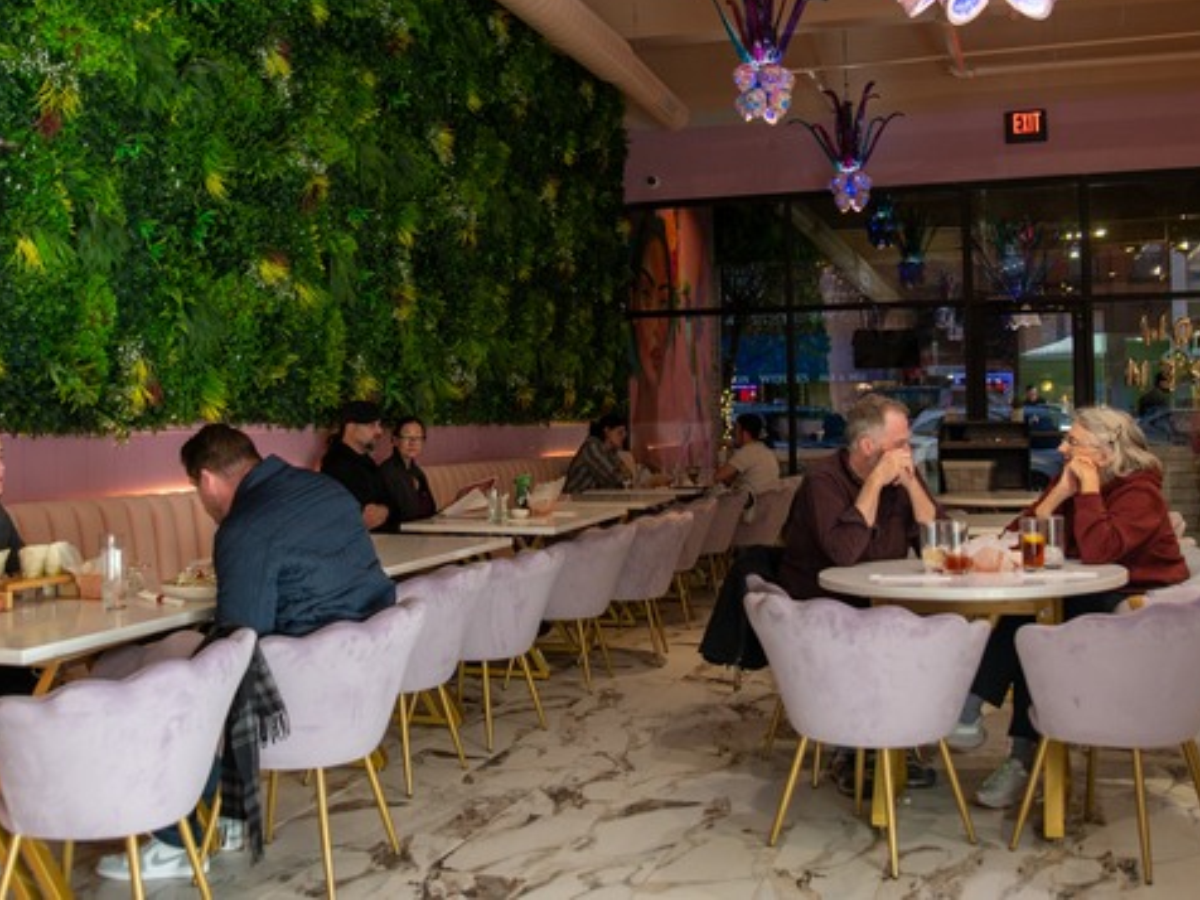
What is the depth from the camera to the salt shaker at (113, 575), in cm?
436.7
